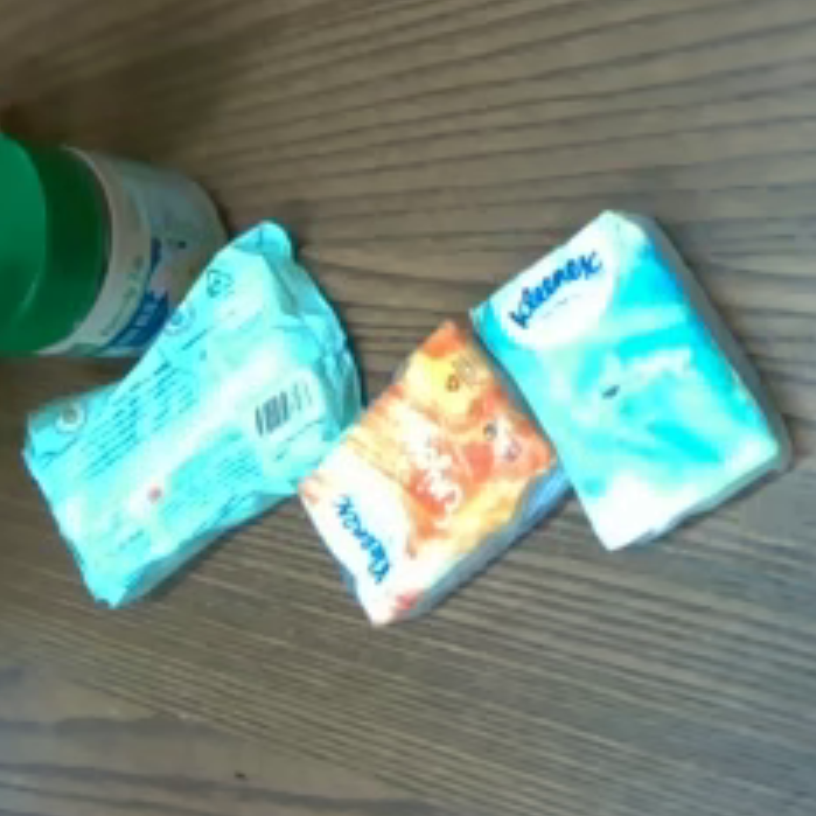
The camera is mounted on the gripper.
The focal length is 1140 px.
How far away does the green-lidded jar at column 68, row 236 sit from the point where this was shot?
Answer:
32.8 cm
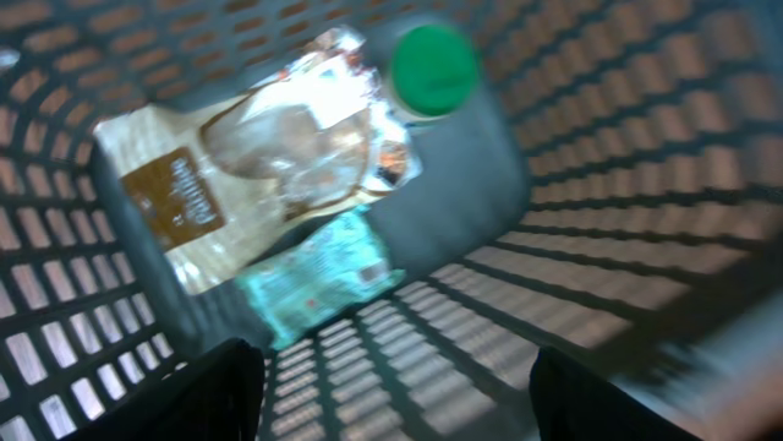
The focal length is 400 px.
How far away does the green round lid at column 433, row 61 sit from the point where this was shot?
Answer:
30.4 cm
